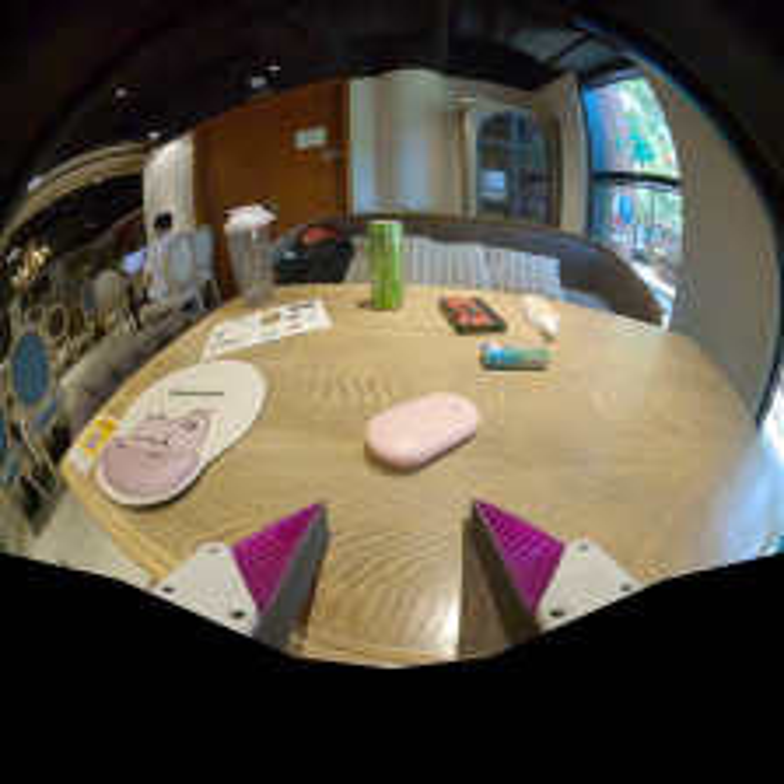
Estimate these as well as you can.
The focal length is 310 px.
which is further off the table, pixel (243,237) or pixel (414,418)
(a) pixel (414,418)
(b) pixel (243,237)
(b)
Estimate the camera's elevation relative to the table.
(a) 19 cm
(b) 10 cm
(a)
